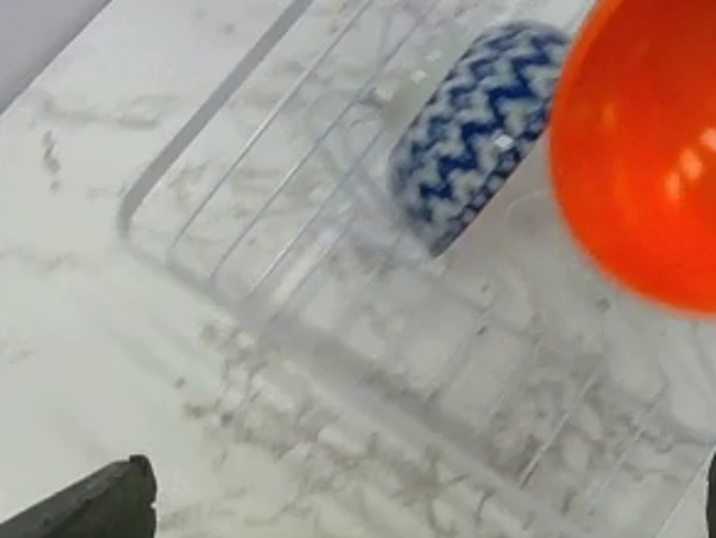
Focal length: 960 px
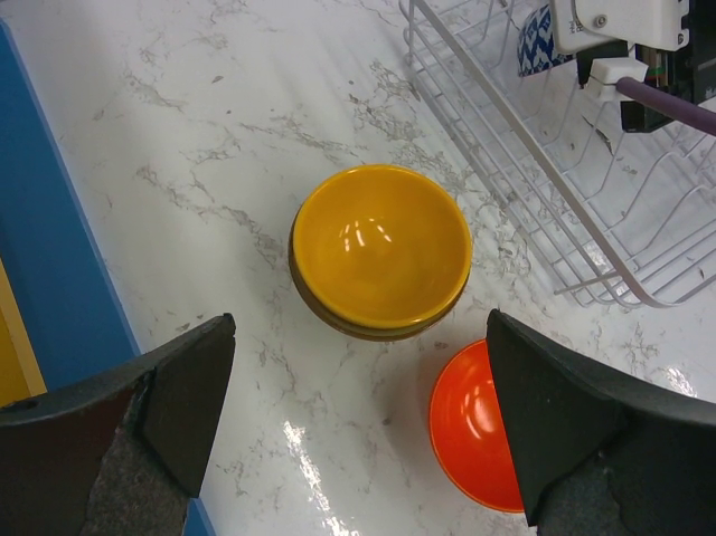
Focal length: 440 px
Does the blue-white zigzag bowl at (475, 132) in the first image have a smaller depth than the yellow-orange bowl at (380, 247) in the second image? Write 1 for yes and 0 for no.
0
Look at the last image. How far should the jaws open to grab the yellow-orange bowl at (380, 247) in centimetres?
11.4 cm.
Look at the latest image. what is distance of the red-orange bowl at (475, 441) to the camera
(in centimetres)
31.1 cm.
